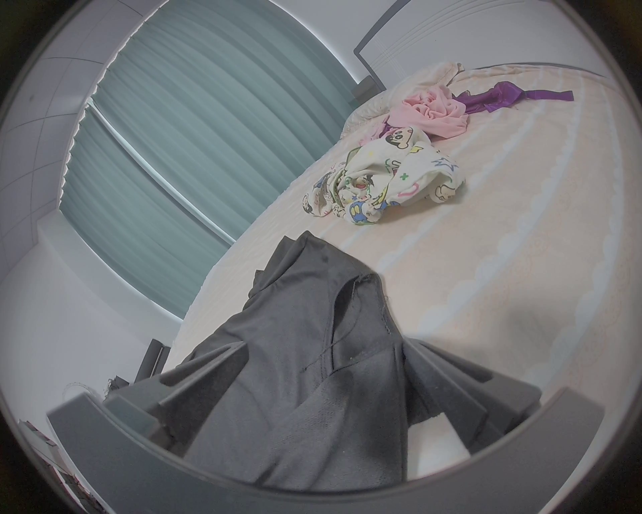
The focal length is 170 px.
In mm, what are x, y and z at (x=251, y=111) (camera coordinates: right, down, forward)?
(-550, -1163, 1078)

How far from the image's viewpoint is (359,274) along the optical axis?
0.536 feet

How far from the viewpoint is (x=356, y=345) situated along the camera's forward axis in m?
0.130

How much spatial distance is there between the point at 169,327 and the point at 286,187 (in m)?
2.422

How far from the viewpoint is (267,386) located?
16.3 centimetres

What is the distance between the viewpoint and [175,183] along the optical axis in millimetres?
1221

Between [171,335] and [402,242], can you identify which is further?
[171,335]

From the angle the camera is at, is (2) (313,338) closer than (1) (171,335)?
Yes

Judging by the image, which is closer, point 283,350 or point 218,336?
point 283,350

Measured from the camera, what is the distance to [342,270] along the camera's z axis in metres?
0.182

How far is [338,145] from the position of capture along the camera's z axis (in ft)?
2.858

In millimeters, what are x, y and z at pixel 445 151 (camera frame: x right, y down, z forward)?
(199, -169, 212)

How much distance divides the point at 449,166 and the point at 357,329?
169mm

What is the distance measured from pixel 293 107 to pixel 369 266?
157.3 centimetres

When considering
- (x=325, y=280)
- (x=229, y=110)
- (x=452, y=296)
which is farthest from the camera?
(x=229, y=110)

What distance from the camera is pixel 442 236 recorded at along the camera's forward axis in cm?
14.3

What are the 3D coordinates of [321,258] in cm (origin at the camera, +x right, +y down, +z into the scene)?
(0.1, 0.2, 23.7)

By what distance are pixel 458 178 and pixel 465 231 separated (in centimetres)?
5.1

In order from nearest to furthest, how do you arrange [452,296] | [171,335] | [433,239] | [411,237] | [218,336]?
[452,296] → [433,239] → [411,237] → [218,336] → [171,335]

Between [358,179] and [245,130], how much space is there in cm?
144.6

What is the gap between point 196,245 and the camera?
62.19 inches

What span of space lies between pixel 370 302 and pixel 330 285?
0.049 meters

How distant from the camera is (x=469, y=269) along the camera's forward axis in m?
0.109
